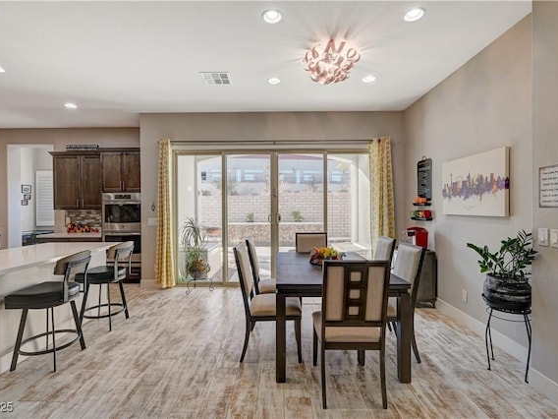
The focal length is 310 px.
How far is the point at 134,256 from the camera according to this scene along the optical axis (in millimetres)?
5469

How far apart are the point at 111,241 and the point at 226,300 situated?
8.20ft

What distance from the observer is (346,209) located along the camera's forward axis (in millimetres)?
5462

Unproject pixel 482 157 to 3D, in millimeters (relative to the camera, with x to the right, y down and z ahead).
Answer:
(2084, -528, 3223)

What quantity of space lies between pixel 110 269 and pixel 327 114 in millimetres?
3954

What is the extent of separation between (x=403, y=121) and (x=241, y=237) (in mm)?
3372

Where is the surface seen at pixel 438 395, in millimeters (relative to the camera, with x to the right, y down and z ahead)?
(1155, 1350, 2275)

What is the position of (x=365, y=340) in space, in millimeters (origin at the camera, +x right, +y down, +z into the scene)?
(608, 920, 2190)

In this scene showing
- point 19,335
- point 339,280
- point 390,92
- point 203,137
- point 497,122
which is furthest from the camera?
point 203,137

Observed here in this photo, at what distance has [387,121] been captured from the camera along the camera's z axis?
5242 millimetres

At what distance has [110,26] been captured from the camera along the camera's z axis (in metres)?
2.63

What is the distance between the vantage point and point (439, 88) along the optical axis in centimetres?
406

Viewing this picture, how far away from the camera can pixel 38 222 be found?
24.1 ft

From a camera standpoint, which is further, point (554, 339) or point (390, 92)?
point (390, 92)

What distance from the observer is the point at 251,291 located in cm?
321

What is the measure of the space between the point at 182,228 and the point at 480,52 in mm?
4789

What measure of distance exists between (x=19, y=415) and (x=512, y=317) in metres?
3.99

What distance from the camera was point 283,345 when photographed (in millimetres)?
2421

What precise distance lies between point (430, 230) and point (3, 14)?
5.08 m

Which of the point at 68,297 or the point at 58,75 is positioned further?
the point at 58,75

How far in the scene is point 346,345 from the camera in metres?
2.19

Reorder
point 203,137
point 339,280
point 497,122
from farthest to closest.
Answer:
1. point 203,137
2. point 497,122
3. point 339,280

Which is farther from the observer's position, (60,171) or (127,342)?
(60,171)
